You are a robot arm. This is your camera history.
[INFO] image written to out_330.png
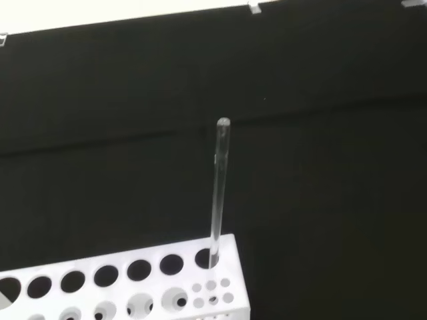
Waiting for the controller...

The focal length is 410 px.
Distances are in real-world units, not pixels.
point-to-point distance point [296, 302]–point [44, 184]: 349 mm
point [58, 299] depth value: 344 mm
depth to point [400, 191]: 510 mm
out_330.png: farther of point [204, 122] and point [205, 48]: point [205, 48]
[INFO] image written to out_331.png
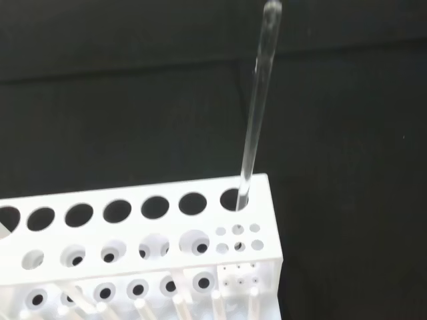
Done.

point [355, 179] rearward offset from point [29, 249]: 122 mm
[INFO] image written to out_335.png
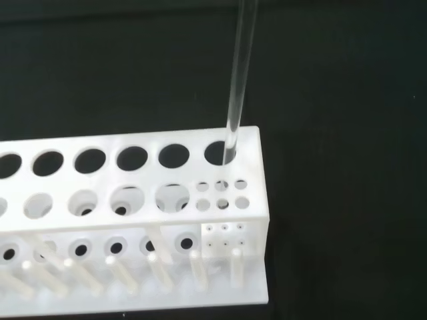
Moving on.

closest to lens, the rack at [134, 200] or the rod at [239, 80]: the rod
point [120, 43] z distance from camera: 463 mm
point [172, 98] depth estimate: 416 mm
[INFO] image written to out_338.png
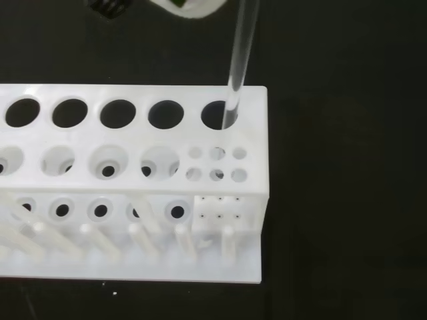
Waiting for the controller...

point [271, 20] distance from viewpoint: 385 mm
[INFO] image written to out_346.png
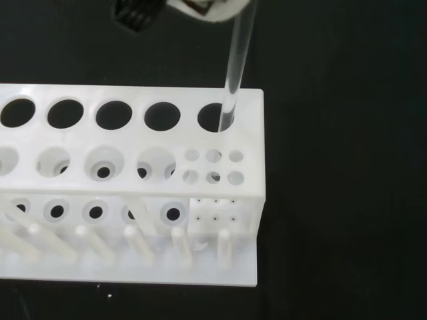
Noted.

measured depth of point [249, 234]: 281 mm
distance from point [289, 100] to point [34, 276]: 237 mm
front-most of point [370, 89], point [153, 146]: point [153, 146]
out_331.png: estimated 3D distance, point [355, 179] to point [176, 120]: 207 mm
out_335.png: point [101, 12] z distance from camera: 493 mm
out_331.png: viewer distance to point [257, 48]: 545 mm
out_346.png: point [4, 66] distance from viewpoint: 366 mm
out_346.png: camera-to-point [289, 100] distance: 346 mm
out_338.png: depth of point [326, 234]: 292 mm
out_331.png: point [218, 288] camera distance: 342 mm
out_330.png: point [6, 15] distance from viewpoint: 829 mm
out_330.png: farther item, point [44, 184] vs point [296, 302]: point [44, 184]
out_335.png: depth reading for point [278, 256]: 323 mm
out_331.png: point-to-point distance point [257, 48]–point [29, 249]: 381 mm
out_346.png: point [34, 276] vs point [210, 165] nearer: point [210, 165]
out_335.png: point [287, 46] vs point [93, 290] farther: point [287, 46]
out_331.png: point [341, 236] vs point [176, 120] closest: point [341, 236]
